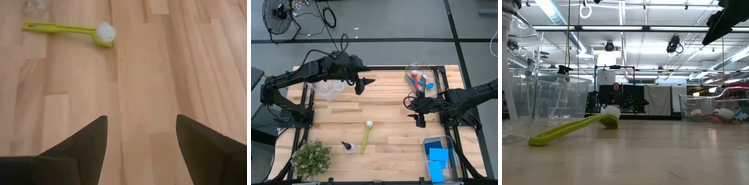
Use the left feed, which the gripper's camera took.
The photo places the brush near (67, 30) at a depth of 13.5 inches.
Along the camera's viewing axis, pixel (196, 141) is 3.1 inches out.
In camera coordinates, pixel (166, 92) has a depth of 12.6 inches.
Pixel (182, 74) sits 13.2 inches from the camera.
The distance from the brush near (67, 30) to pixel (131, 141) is 10.0 inches.
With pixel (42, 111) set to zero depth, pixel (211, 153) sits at -9.0 inches.
